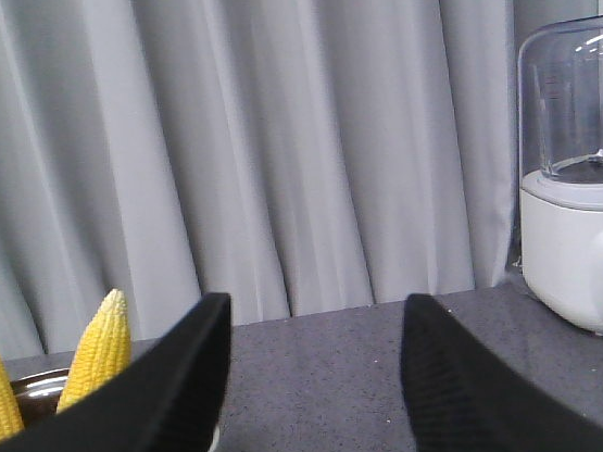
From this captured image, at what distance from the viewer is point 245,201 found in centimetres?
78.2

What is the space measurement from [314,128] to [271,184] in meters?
0.102

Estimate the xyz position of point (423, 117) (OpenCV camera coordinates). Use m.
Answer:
(0.170, -0.151, 0.746)

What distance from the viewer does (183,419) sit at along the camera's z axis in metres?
0.094

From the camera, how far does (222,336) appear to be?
122 mm

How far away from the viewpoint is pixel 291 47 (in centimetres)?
73.1

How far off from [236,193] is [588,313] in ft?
1.583

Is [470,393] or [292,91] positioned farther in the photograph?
[292,91]

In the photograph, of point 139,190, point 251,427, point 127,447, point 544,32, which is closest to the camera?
point 127,447

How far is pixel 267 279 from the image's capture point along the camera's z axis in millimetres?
824

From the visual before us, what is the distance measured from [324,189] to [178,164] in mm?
212

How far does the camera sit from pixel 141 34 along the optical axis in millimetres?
723

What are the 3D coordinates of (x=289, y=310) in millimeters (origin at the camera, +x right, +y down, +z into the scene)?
(-18, 131, 849)

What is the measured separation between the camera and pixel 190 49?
0.735 m

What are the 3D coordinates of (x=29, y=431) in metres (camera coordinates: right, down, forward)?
(-0.033, 0.025, 0.069)

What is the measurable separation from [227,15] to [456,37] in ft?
1.022

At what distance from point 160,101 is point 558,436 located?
0.747 metres

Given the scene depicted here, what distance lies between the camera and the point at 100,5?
705 mm

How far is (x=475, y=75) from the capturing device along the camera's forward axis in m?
0.731

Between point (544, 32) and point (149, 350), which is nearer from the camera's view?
point (149, 350)

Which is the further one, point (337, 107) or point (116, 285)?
point (116, 285)

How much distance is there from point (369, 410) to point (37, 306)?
0.545 meters

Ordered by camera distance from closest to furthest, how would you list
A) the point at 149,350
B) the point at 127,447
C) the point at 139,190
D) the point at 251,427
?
the point at 127,447 < the point at 149,350 < the point at 251,427 < the point at 139,190
